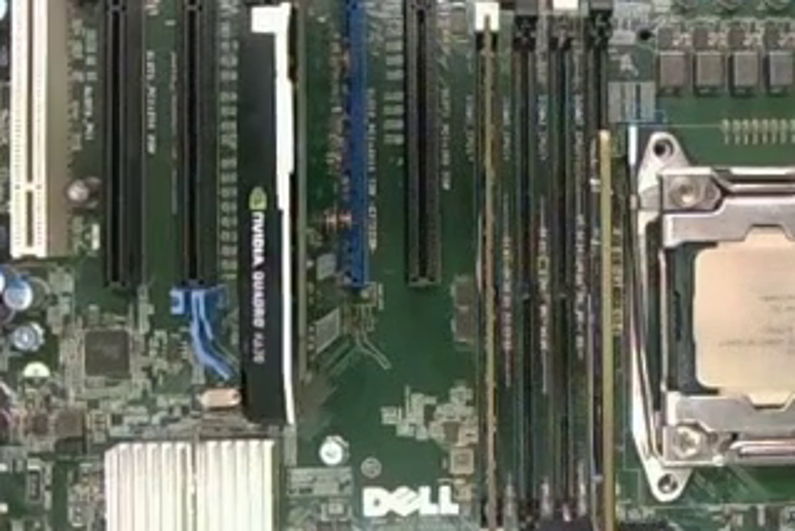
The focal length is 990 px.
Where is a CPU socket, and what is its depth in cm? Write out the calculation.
Location: (763, 350)
Edges: (758, 169), (769, 463)
Size in pixels = √((769 − 758)² + (463 − 169)²) = 294 px
Actual size ≈ 8.2 cm
Distance = focal length × actual size ÷ size in pixels = 990 × 8.2 ÷ 294 = 27.6 cm
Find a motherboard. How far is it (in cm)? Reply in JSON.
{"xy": [514, 198], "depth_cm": 27.6}
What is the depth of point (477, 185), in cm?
27.6
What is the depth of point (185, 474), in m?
0.26
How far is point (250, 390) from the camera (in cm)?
20.6
